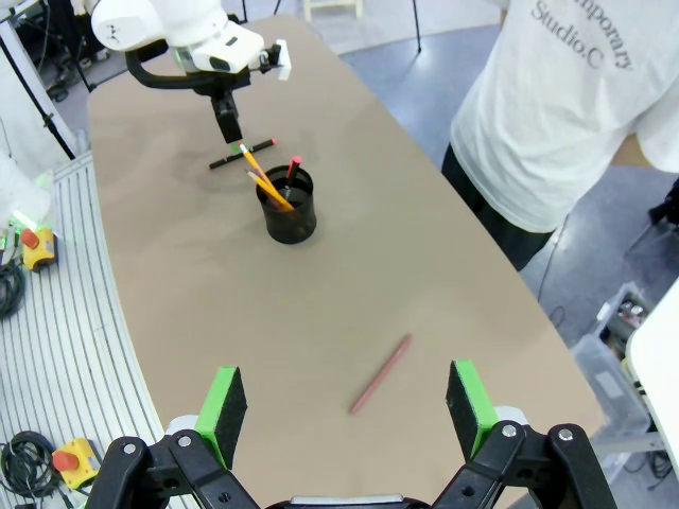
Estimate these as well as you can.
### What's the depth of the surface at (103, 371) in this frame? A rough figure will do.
approximately 25 inches

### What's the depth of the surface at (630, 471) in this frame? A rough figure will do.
approximately 48 inches

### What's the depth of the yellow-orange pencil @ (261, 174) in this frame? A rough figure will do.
approximately 21 inches

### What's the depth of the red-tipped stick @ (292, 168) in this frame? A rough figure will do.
approximately 22 inches

